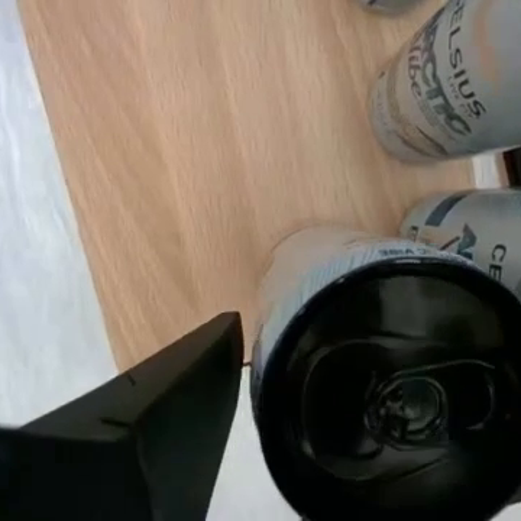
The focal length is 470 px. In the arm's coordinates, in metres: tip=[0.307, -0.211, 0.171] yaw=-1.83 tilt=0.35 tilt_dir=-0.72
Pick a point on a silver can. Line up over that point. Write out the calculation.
Silver can: at (398, 384)
Where the gripper would land: (377, 339)
Error right in the picture ≈ -0.002 m
Error up in the picture ≈ -0.003 m
Picture right, in the arm's axes = (cos(yaw), sin(yaw)) = (cos(-1.83), sin(-1.83)) = (-0.256, -0.967)
Picture up, in the arm's axes = (-sin(yaw), cos(yaw)) = (0.967, -0.256)
Move = error right × picture right + error up × picture up = -0.002 × (-0.256, -0.967) + (-0.003) × (0.967, -0.256) = (-0.002, 0.003) m
Target = tip + move = (0.307, -0.211) + (-0.002, 0.003) = (0.305, -0.208) m
Distance to move = √((-0.002)² + 0.003²) = 0.004 m
Lined up already (within 0.02 m)? 0.004 < 0.02, so yes
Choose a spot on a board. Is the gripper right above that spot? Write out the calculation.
Board: at (203, 159)
Where the gripper would land: (377, 339)
Error right in the picture ≈ -0.053 m
Error up in the picture ≈ 0.059 m
Picture right, in the arm's axes = (cos(yaw), sin(yaw)) = (cos(-1.83), sin(-1.83)) = (-0.256, -0.967)
Picture up, in the arm's axes = (-sin(yaw), cos(yaw)) = (0.967, -0.256)
Move = error right × picture right + error up × picture up = -0.053 × (-0.256, -0.967) + 0.059 × (0.967, -0.256) = (0.071, 0.036) m
Target = tip + move = (0.307, -0.211) + (0.071, 0.036) = (0.378, -0.175) m
Distance to move = √(0.071² + 0.036²) = 0.080 m
Lined up (within 0.02 m)? 0.080 ≥ 0.02, so no
